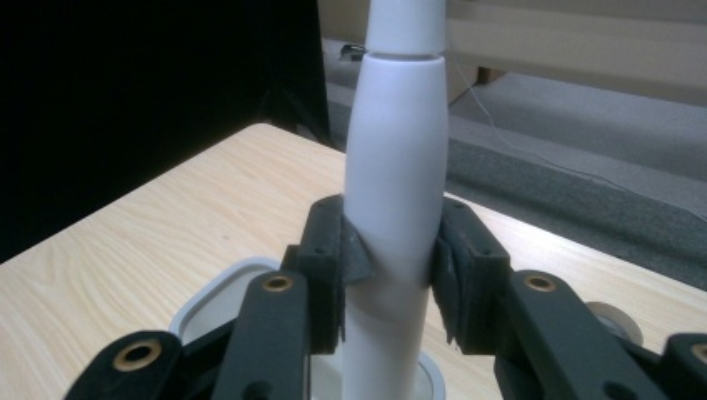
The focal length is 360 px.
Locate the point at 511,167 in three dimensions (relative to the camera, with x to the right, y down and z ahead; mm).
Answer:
(688, -140, 1572)

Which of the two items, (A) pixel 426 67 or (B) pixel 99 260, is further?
(B) pixel 99 260

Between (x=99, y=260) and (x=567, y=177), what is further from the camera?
(x=567, y=177)

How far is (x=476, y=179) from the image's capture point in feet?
5.041

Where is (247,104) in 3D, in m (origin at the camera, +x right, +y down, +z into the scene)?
(-0.355, -0.323, 1.221)

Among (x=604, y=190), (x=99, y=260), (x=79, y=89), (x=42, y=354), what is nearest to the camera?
(x=42, y=354)

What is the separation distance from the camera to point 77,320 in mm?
346

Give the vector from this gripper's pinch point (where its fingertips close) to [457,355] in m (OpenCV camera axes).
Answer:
(0.078, 0.122, 0.185)

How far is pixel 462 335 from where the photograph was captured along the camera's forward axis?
0.077m

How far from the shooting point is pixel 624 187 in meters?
1.426

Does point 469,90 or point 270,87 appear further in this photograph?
point 469,90

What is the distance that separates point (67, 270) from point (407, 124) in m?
0.465

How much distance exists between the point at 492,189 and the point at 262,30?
1.047 metres

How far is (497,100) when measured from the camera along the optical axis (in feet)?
6.617

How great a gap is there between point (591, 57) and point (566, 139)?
0.501m

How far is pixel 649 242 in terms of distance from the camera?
122.8 centimetres

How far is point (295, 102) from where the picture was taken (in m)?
1.353

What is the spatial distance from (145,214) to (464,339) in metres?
0.477

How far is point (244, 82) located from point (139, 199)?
0.798m

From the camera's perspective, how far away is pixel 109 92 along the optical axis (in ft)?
2.801

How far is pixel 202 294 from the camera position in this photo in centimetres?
22.3

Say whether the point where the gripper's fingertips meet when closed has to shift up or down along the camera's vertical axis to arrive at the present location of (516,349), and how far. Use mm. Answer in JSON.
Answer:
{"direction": "down", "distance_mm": 22}

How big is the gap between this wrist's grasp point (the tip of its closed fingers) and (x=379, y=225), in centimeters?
2.7

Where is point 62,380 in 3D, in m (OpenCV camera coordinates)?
(-0.245, 0.153, 0.304)

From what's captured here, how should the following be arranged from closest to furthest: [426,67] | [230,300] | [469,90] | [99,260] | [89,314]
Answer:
[426,67] → [230,300] → [89,314] → [99,260] → [469,90]

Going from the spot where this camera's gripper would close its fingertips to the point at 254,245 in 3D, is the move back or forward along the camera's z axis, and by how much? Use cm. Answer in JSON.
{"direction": "forward", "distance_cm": 29.2}

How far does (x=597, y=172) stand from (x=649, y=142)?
1.234ft
